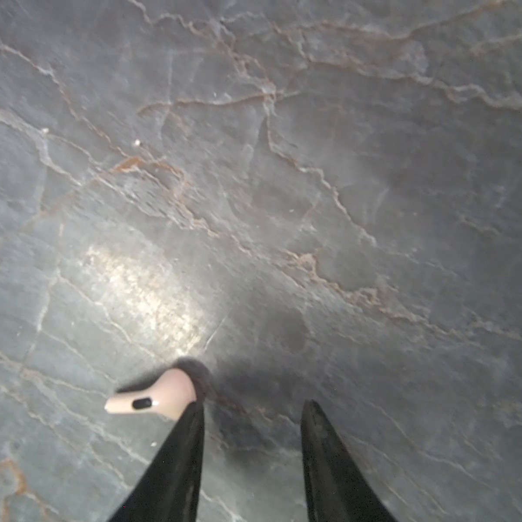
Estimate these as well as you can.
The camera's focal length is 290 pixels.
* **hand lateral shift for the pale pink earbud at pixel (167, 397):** left: 2.9 cm
